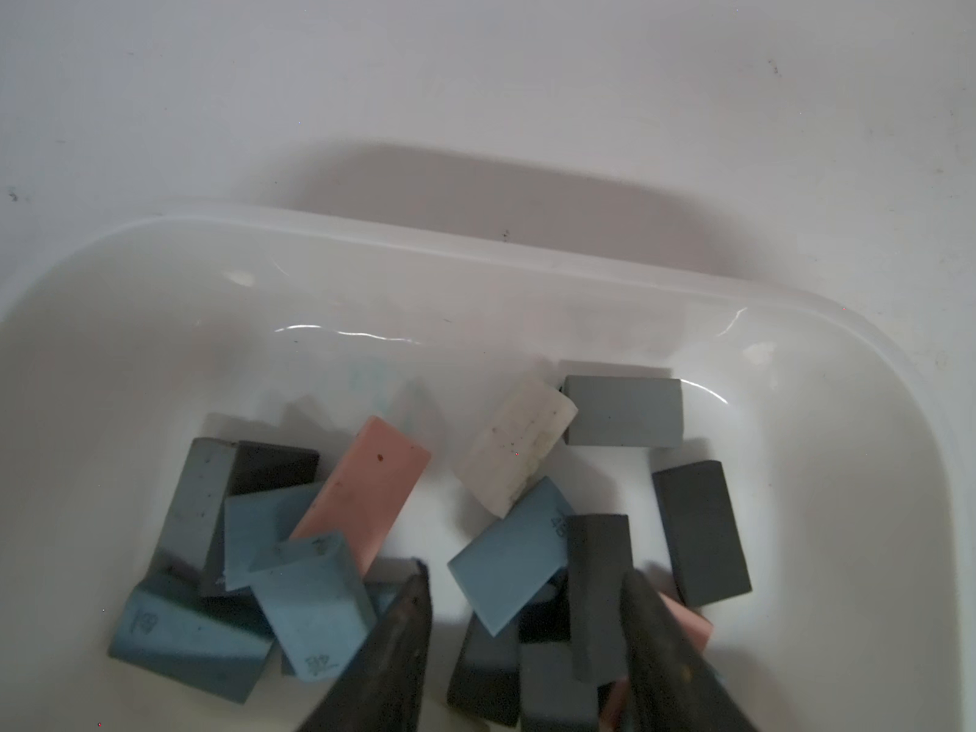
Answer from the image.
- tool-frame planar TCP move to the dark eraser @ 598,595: 26 mm right, 41 mm down.
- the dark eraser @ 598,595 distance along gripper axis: 27 mm.
